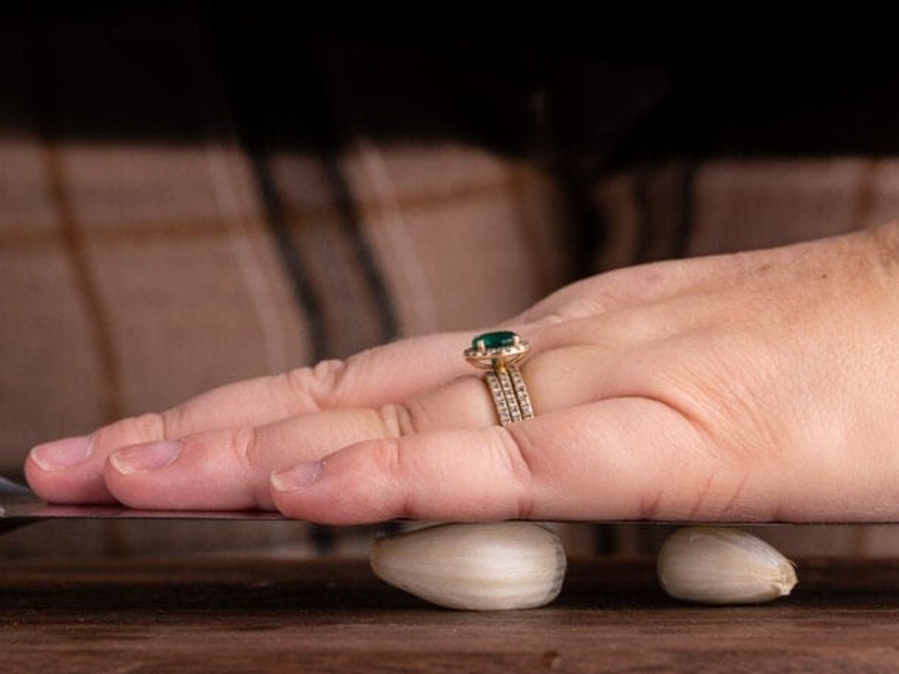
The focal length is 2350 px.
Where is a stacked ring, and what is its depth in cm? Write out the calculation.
Pixel: (504, 373)
Edge pixels: (490, 332), (518, 421)
Size in the image = √((518 − 490)² + (421 − 332)²) = 93 px
Physical size ≈ 1.5 cm
Depth = focal length × physical size / size in the image = 2350 × 1.5 / 93 = 37.9 cm
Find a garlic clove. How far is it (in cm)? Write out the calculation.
Pixel: (474, 564)
Edge pixels: (369, 559), (566, 568)
Size in the image = √((566 − 369)² + (568 − 559)²) = 197 px
Physical size ≈ 3.0 cm
Depth = focal length × physical size / size in the image = 2350 × 3.0 / 197 = 35.8 cm
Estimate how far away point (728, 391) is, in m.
0.380
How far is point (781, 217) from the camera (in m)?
0.546
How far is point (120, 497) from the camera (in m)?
0.375
